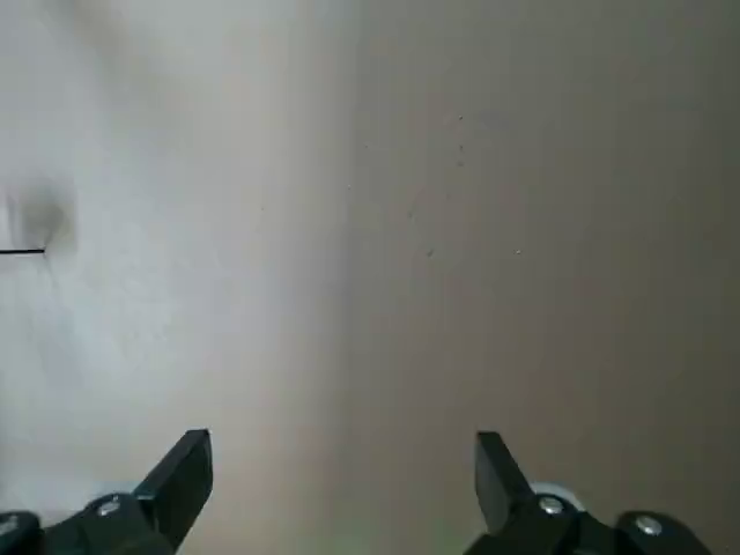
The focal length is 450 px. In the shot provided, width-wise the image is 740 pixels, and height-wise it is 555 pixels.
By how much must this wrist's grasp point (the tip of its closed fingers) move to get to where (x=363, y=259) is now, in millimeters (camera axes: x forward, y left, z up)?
(428, 2, 81)

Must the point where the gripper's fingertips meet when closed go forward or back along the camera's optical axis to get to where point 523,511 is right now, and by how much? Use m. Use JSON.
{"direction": "back", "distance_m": 0.060}

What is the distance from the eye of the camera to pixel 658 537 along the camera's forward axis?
86 mm

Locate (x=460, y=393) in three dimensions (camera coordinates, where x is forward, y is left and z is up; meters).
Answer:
(0.605, -0.121, -0.154)

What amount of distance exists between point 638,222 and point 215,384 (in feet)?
1.958

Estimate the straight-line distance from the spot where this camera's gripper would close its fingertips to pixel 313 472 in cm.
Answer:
53.4

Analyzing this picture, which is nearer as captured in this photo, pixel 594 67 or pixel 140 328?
pixel 594 67

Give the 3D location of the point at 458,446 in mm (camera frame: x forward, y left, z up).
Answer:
(617, -120, -232)

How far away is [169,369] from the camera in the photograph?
62.4cm

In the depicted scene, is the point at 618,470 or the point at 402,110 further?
the point at 618,470

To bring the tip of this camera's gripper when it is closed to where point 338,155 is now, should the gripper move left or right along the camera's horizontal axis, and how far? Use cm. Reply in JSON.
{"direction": "left", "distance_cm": 3.3}

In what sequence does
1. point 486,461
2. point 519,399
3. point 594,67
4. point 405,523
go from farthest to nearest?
point 405,523, point 519,399, point 594,67, point 486,461

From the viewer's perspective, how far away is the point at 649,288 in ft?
1.861

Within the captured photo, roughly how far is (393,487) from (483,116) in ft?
1.686

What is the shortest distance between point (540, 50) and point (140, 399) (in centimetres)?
70.1

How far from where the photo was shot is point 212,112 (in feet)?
1.851

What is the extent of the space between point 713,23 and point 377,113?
15.72 inches

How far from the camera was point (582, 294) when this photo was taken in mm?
574

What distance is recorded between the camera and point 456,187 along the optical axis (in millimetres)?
562

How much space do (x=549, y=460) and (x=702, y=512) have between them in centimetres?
22.0

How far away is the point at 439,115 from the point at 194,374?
1.562 ft

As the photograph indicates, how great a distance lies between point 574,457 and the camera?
0.609 metres

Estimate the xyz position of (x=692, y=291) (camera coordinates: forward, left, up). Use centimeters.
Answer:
(56.5, -40.8, -1.6)

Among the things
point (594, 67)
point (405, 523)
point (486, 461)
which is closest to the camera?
point (486, 461)

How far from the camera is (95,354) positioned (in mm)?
627

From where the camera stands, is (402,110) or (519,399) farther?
(519,399)

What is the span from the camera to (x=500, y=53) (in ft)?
1.749
